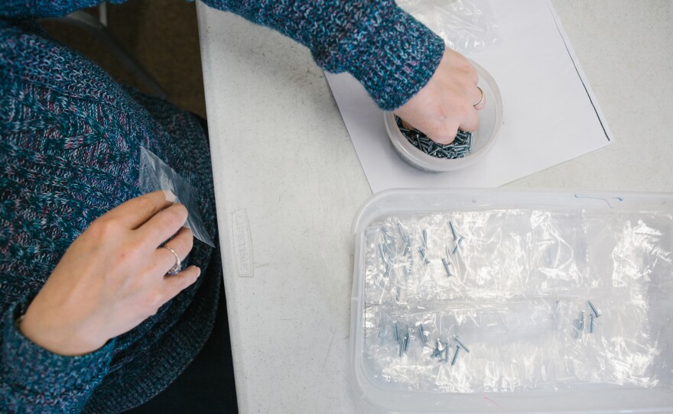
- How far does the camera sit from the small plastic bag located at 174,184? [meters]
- 0.584m
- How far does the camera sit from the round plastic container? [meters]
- 0.585m
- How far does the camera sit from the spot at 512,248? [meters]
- 0.575m
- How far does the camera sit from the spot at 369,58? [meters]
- 0.504m
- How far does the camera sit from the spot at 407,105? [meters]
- 0.533m
